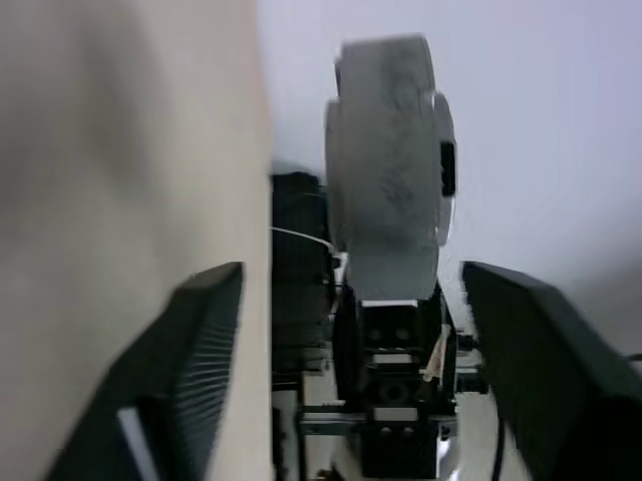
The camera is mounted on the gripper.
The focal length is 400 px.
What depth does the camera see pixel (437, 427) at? 19.6 cm
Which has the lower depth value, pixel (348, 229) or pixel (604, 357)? Pixel (604, 357)
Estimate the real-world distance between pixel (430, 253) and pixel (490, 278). 1.5 cm
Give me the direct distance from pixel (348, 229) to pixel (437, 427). 14.9 cm
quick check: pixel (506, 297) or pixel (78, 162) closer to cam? Pixel (506, 297)
